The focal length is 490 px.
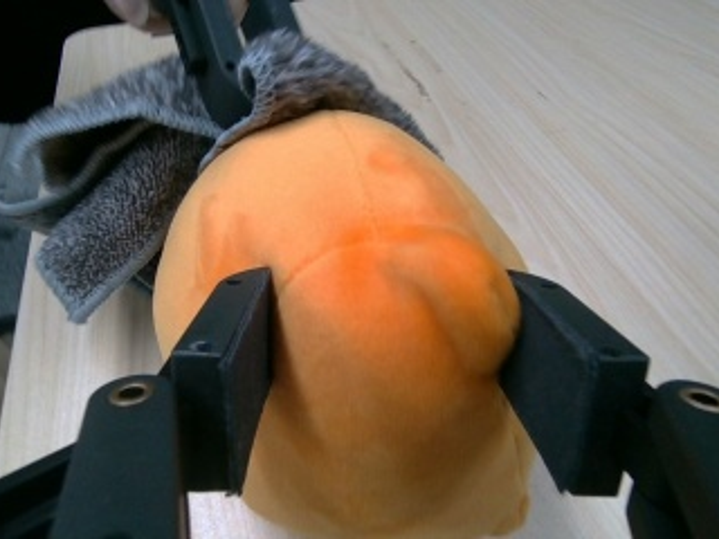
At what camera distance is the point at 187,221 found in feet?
0.395

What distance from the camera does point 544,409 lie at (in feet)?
0.268

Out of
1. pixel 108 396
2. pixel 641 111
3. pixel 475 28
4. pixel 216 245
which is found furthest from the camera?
pixel 475 28

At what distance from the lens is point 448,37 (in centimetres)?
42.3

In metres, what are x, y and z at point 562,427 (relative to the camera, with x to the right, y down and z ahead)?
(0.031, 0.025, 0.077)

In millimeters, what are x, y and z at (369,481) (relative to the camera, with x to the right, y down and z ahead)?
(2, 37, 85)

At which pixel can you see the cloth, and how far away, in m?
[120,169], 0.164 m

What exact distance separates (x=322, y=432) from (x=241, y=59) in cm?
10.2

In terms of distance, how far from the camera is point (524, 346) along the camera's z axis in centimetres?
8.9

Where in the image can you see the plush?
(367, 337)

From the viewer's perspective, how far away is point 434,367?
0.084 meters

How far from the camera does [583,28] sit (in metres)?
0.436

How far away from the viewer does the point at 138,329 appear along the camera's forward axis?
22.3 cm

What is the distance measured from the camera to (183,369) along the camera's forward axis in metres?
0.066

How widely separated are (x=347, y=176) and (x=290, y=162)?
0.047 ft

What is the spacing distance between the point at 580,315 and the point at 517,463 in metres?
0.039

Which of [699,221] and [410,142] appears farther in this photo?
[699,221]

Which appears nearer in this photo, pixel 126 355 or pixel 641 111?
pixel 126 355

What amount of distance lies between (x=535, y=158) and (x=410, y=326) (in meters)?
0.263
